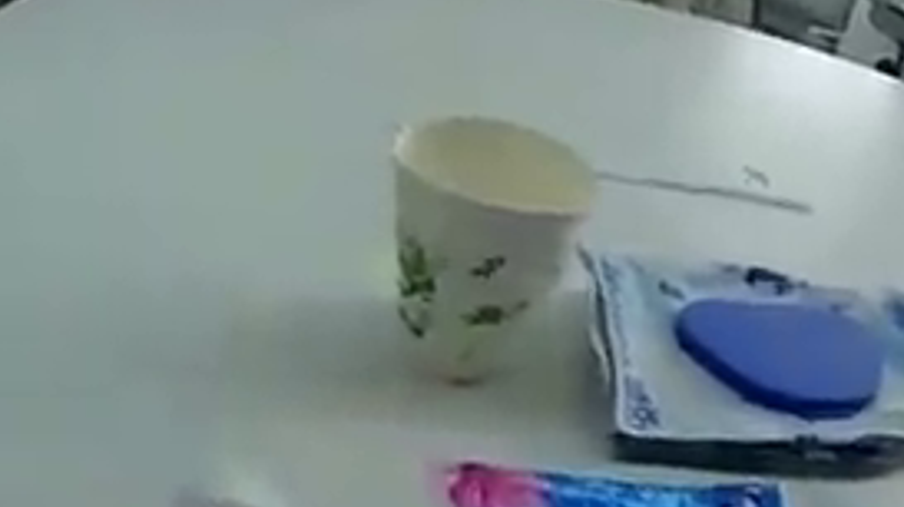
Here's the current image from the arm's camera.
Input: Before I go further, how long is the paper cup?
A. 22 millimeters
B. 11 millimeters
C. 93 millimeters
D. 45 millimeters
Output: C
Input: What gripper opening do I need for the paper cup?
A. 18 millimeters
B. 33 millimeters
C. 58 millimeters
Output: C
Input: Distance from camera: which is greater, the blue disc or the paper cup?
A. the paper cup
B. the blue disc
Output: B
